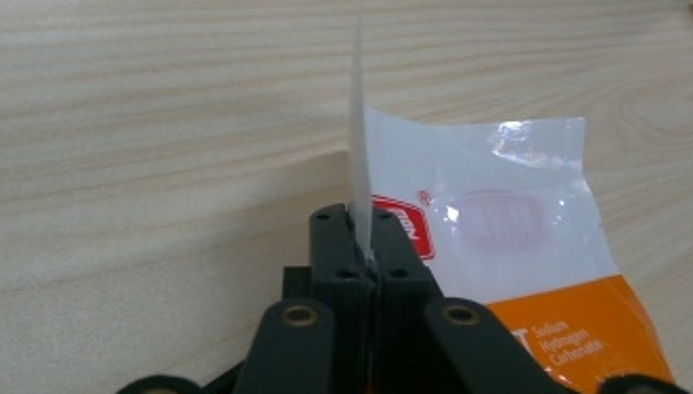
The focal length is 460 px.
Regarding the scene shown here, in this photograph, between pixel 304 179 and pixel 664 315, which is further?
pixel 664 315

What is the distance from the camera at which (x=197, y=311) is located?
0.103 meters

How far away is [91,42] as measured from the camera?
0.123 meters

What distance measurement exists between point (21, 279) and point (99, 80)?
0.057 meters

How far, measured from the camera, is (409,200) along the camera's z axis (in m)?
0.141

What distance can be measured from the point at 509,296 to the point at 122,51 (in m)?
0.131

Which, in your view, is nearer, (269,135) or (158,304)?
(158,304)

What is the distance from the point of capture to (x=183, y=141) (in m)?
0.122

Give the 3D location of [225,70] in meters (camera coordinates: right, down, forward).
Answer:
(-0.038, -0.039, 0.140)

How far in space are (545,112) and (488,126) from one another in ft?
0.152

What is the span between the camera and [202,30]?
0.470 feet

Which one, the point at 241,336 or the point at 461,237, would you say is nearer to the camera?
the point at 241,336

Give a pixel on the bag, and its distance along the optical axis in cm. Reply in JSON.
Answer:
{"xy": [520, 265], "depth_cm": 14.8}

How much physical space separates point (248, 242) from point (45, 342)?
5.0 centimetres

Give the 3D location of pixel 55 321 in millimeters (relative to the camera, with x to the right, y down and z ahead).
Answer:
(-60, 26, 89)

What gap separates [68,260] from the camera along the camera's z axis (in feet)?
0.312

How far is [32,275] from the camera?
3.57 inches

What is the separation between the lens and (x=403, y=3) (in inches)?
7.94
